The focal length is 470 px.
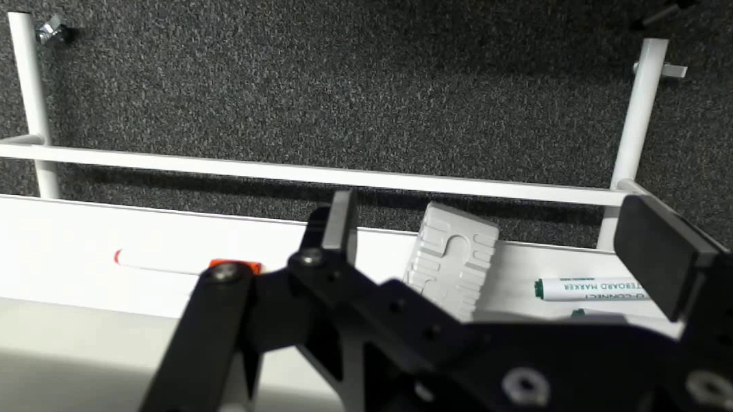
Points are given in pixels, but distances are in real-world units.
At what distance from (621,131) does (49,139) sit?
1.280 meters

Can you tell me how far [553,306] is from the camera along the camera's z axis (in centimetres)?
39.6

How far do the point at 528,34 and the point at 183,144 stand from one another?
2.700 feet

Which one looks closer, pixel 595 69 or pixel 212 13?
pixel 595 69

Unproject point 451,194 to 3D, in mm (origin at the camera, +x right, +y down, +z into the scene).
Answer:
(195, -28, 1069)

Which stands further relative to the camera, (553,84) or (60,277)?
(553,84)

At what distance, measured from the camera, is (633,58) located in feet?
2.997

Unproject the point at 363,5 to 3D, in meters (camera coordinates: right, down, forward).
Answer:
(-0.006, -0.421, 0.970)

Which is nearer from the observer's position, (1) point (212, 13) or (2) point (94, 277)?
(2) point (94, 277)

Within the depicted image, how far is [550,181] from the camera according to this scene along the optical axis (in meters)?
1.017

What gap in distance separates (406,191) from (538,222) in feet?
1.011

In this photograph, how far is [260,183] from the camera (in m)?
1.143

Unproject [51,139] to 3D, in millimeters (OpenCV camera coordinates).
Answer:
(-744, -157, 1137)

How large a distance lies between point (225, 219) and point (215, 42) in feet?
2.461

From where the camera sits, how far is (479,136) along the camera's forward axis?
101.4 centimetres

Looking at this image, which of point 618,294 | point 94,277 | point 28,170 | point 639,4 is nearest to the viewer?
point 618,294

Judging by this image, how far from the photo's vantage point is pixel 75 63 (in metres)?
1.124

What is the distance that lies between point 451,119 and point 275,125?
0.404m

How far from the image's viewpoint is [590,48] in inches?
36.28

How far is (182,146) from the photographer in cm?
114.5

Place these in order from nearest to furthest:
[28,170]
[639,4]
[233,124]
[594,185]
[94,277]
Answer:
[94,277] → [639,4] → [594,185] → [233,124] → [28,170]

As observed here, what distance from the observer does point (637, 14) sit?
0.888 metres

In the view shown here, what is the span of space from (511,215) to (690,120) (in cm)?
40.8
